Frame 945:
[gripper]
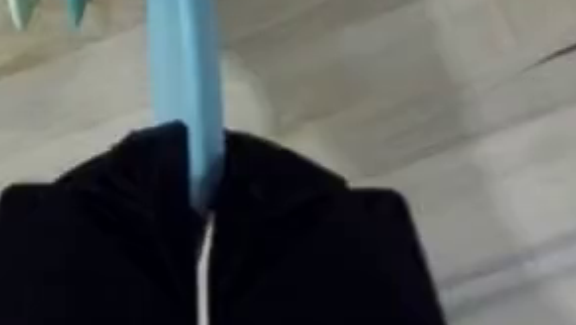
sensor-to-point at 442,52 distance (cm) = 42.3
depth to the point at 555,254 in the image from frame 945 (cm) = 47.8
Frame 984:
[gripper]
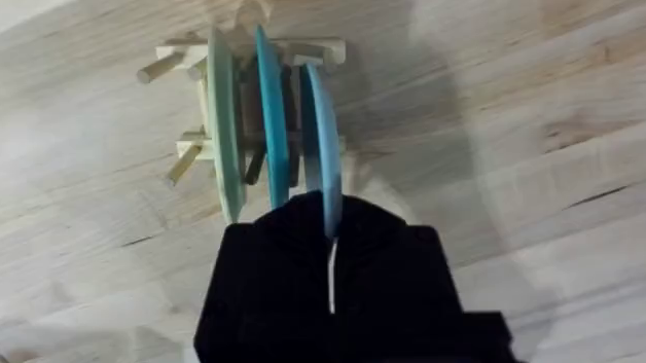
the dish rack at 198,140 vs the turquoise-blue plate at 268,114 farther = dish rack
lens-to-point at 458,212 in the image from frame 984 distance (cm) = 32.9
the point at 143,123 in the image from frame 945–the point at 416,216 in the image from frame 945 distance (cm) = 17.5
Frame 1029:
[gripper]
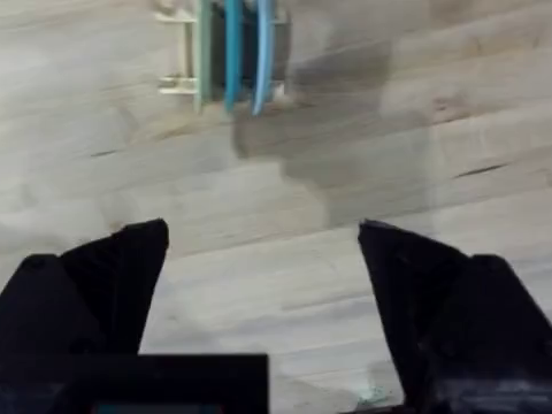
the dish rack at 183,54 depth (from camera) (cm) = 42.7
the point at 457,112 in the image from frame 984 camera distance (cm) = 28.9
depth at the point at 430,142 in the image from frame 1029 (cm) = 44.9
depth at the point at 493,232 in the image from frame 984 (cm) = 34.0
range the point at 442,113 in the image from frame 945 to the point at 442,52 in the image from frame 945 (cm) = 3.7
